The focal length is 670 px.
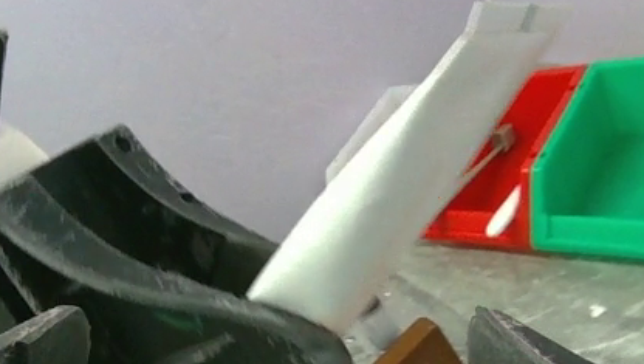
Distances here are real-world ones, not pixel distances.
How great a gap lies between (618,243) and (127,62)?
0.46 metres

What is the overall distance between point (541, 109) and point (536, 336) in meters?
0.58

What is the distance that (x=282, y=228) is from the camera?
767 millimetres

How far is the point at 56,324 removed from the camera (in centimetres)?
13.0

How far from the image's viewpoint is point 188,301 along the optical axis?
0.670 feet

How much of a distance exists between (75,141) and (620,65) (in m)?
0.49

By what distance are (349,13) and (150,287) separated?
595mm

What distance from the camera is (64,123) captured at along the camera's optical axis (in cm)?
62.5

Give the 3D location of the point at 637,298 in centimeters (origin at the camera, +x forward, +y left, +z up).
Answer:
(50.6, -23.7, -8.8)

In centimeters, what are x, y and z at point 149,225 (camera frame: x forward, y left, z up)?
(24.9, 6.5, -1.6)

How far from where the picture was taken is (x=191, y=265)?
249 mm

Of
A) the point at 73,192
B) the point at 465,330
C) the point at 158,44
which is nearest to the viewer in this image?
the point at 73,192

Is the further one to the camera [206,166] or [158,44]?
[206,166]

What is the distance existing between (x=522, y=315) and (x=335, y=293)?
1.292ft

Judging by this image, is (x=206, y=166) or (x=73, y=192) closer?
(x=73, y=192)

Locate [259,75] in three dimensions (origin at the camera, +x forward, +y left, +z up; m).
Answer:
(0.715, 0.067, 0.110)

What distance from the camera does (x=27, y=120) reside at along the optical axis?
60.7 cm

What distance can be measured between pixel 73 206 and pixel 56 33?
424 millimetres

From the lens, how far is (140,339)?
211 mm

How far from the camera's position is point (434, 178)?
0.18 meters

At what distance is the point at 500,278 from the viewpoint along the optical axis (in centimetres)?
59.1

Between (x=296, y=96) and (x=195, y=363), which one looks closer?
(x=195, y=363)

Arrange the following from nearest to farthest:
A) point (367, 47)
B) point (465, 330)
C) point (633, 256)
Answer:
point (633, 256) < point (465, 330) < point (367, 47)
